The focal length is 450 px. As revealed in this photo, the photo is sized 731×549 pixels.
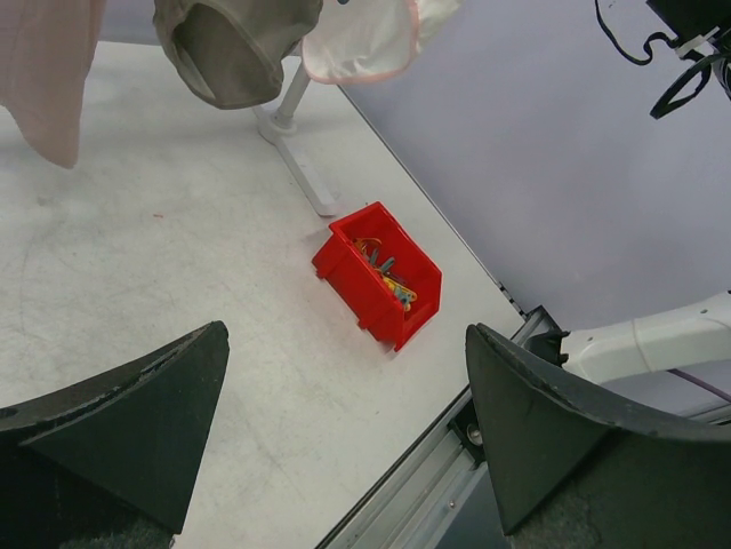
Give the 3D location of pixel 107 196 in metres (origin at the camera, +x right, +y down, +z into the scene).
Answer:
(-0.288, -0.094, 0.502)

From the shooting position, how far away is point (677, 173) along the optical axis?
688 mm

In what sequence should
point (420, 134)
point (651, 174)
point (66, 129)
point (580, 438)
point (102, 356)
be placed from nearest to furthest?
point (580, 438) → point (66, 129) → point (102, 356) → point (651, 174) → point (420, 134)

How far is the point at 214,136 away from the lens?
64.9 cm

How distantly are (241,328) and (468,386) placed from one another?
1.140 feet

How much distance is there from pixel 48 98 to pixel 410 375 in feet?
1.602

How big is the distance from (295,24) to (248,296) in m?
0.293

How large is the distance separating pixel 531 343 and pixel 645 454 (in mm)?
569

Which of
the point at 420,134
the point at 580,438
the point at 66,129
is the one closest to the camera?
the point at 580,438

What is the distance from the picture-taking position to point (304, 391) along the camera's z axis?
506 mm

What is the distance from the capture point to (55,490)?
0.067 meters

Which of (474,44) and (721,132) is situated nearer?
(721,132)

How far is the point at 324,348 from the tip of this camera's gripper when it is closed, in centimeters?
41.4

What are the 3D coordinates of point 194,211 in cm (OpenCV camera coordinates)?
(-21.0, -8.5, 55.8)

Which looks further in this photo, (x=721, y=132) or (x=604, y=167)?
(x=604, y=167)

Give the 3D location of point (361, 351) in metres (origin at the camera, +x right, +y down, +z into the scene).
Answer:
(-0.002, 0.093, 0.583)

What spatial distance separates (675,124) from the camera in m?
0.670

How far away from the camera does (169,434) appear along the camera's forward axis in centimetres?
10.5

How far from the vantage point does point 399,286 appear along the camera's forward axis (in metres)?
0.644

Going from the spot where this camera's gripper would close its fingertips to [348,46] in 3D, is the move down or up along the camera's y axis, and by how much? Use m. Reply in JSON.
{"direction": "up", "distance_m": 0.254}

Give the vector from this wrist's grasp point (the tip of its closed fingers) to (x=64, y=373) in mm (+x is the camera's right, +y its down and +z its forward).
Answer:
(-255, 64, 237)

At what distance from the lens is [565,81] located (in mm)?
740

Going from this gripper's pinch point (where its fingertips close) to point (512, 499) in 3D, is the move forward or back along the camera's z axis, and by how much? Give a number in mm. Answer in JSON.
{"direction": "back", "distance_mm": 46}

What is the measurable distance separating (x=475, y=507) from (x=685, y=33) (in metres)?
0.526

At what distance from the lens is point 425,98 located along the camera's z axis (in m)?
0.901

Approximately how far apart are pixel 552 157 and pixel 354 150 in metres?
0.354

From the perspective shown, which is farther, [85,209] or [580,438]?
[85,209]
